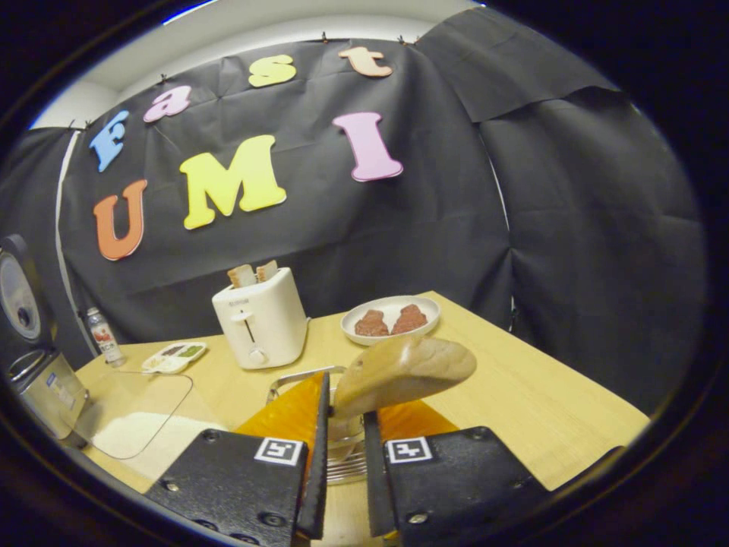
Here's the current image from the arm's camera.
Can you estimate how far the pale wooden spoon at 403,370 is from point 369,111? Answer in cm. 90.5
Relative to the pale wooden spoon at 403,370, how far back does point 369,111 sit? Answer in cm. 60.0
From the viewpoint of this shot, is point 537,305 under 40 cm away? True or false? False
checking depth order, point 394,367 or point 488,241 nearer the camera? point 394,367
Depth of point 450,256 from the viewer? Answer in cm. 77.7
